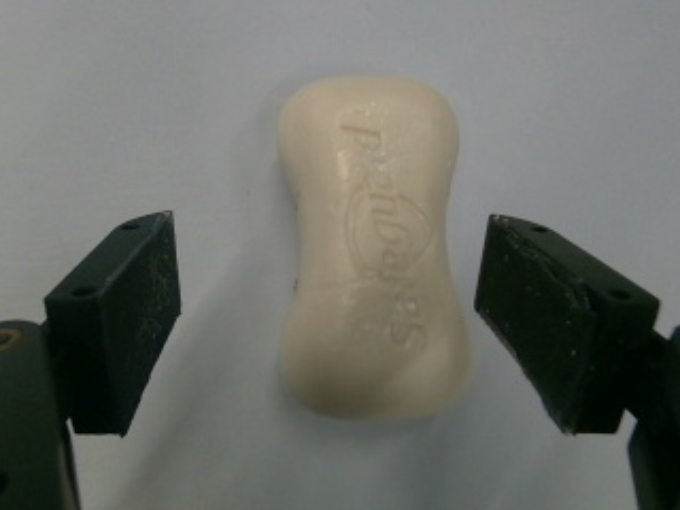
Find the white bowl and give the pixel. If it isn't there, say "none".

none

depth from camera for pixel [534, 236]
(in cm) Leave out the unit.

9.6

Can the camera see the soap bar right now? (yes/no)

yes

